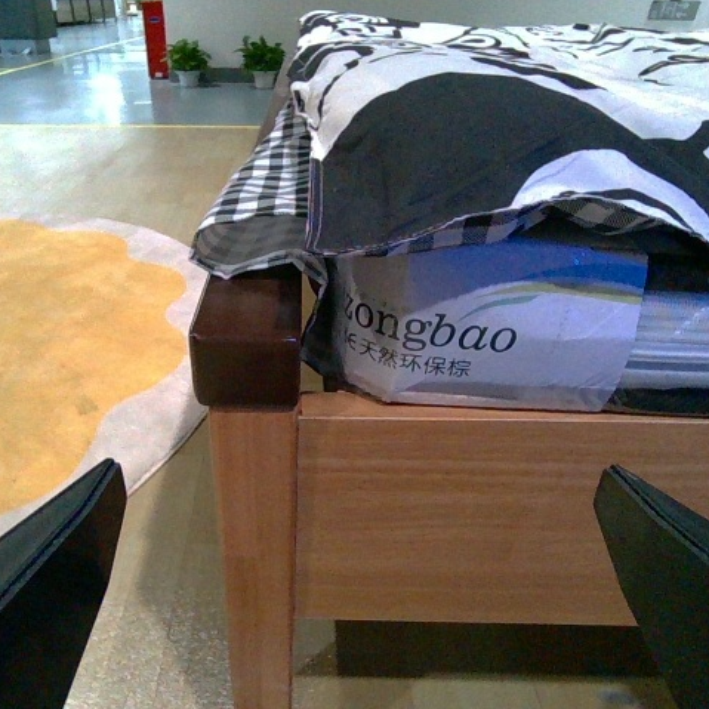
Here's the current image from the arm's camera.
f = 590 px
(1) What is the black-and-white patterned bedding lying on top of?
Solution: It is lying on top of the mattress on the wooden bed.
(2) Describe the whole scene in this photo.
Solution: A wooden bed frame stands in a large indoor space, with a plastic-wrapped mattress and black-and-white patterned bedding on it. A yellow and off-white rug lies on the floor to the left, and potted plants and a red object stand in the background. Dark gripper fingers show at the lower left and right edges.
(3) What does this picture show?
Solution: It shows the corner of a wooden bed with a mattress and patterned bedding, seen from between two dark gripper fingers.
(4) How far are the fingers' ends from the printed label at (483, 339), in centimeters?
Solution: 16.0 centimeters
